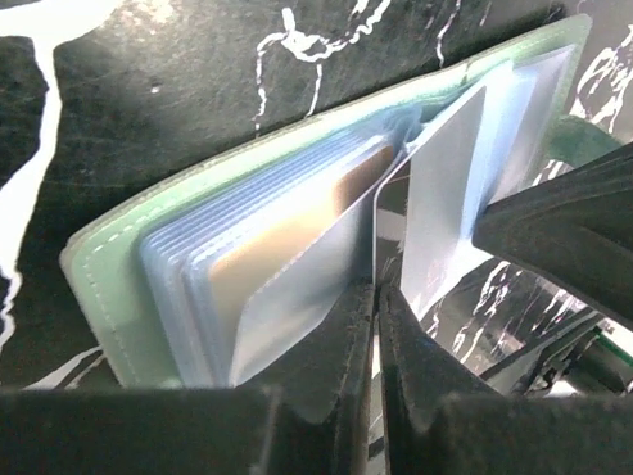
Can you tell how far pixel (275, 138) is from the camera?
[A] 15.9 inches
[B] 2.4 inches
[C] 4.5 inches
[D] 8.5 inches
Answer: C
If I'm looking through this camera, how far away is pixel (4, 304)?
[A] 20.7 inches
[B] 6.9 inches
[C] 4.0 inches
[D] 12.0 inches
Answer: C
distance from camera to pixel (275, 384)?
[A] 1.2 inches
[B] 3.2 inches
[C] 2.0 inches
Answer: B
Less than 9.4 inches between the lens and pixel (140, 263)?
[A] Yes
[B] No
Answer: A
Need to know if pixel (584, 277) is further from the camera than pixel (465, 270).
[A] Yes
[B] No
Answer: B
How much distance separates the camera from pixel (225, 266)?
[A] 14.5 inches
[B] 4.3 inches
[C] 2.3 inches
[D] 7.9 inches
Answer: B
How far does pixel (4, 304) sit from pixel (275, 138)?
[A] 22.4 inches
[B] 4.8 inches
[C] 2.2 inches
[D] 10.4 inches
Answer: C
